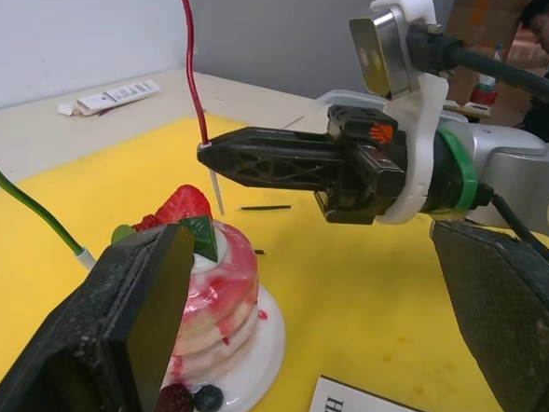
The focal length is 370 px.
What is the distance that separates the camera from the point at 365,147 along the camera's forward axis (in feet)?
0.581

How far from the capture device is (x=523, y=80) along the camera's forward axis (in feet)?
0.385

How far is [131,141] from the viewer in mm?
466

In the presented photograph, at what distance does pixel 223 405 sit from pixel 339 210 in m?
0.114

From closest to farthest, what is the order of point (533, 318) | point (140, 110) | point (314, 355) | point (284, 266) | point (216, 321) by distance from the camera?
point (533, 318)
point (216, 321)
point (314, 355)
point (284, 266)
point (140, 110)

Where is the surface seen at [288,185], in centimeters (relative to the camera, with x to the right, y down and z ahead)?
(0.7, -1.0, 19.5)

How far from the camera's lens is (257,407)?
0.196 meters

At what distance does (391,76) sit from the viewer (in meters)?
0.166

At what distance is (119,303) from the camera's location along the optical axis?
0.204ft

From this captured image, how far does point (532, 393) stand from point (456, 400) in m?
0.175

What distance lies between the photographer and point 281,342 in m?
0.218

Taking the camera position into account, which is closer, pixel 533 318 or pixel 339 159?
pixel 533 318

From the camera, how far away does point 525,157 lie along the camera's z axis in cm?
19.4

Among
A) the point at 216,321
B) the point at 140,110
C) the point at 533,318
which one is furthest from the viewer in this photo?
the point at 140,110

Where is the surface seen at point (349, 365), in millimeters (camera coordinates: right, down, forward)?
(45, 96, 220)

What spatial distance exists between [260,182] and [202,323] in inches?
2.96

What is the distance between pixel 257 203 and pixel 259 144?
0.176 m

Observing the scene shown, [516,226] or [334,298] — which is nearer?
[516,226]

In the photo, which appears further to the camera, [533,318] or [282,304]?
[282,304]

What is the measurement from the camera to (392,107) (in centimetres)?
19.3

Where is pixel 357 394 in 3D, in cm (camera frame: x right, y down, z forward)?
(4.5, 10.2, 19.7)

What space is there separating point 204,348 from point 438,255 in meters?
0.123

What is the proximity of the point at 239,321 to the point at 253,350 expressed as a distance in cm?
3.4
